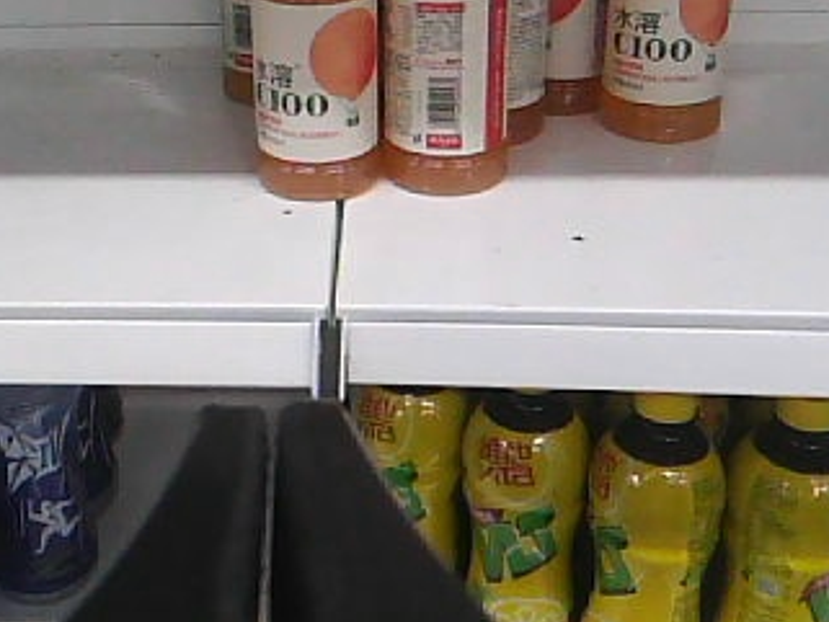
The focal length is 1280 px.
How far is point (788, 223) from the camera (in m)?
0.600
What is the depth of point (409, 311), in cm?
54.6
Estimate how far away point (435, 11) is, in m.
0.601
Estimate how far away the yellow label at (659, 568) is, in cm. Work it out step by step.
True size ~ 5.4 cm
Edges: (594, 559), (701, 574)
Size in the image = sqrt((701 - 594)**2 + (574 - 559)**2) = 108 px
Depth = focal length * true size / size in the image = 1280 * 5.4 / 108 = 64.0 cm
